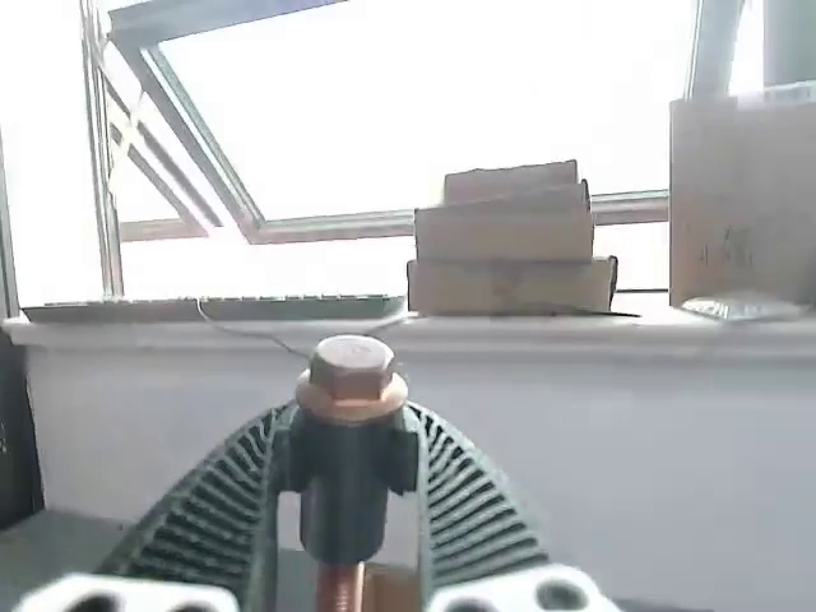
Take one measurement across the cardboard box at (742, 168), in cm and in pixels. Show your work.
Physical size ~ 15.9 cm
Endpoints: (742, 97), (742, 290)
Apparent size = 290 - 97 = 193 px
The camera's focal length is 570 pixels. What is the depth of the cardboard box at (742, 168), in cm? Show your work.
Depth = focal length * physical size / apparent size = 570 * 15.9 / 193 = 47.0 cm
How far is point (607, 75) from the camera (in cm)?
64.8
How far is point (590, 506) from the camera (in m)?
0.520
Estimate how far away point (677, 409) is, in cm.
48.3
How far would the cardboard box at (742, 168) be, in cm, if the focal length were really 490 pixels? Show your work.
Depth = focal length * physical size / apparent size = 490 * 15.9 / 193 = 40.4 cm
